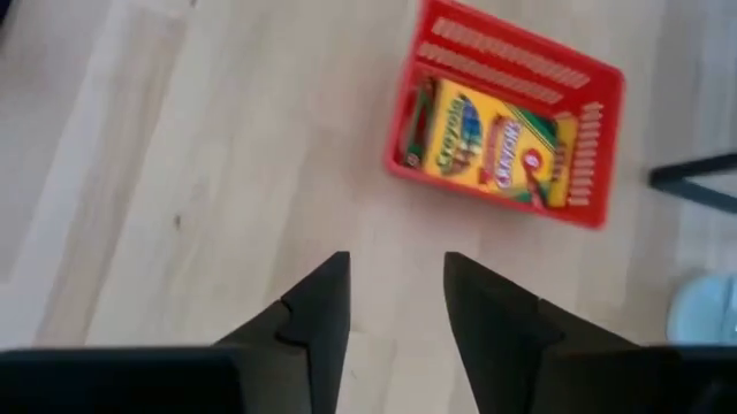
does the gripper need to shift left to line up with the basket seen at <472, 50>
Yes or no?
no

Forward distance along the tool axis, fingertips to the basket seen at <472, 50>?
7.0 in

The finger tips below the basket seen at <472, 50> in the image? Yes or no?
yes

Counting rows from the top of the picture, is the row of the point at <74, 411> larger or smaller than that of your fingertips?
larger

